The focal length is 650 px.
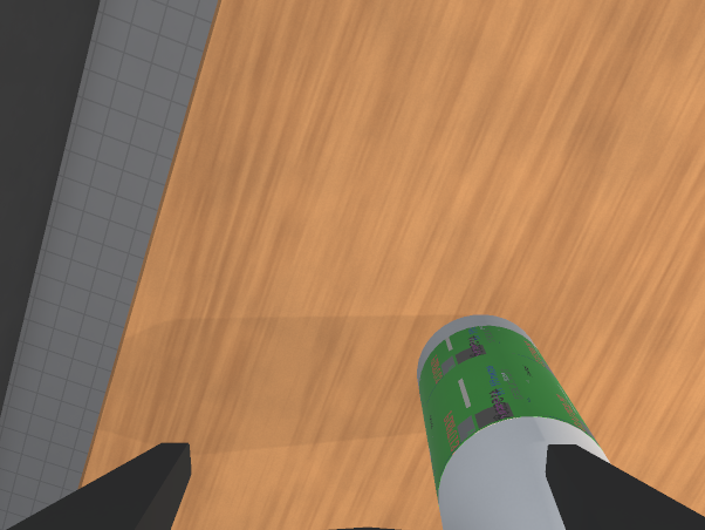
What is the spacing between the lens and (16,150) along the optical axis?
0.874m

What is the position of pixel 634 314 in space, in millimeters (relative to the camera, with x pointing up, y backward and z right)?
(-24, -311, 136)

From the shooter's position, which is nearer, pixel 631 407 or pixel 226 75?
pixel 226 75

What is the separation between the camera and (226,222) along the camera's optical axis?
30.3 cm

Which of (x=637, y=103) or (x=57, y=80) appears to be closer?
(x=637, y=103)

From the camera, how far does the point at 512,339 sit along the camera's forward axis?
28.6cm

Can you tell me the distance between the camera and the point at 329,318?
31.5 cm

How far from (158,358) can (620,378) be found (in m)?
0.230

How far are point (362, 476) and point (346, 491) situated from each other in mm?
13

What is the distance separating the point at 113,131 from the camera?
1.013 metres

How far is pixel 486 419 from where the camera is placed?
22.3 centimetres

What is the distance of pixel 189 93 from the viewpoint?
994 millimetres

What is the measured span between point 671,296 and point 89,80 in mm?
929

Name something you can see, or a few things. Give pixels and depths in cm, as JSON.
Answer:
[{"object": "bottle", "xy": [495, 434], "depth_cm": 21.2}]

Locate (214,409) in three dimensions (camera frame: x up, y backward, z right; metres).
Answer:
(-0.074, -0.330, -0.070)

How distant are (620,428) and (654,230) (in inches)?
4.07

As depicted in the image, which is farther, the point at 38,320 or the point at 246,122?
the point at 38,320

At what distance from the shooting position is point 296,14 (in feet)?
0.911
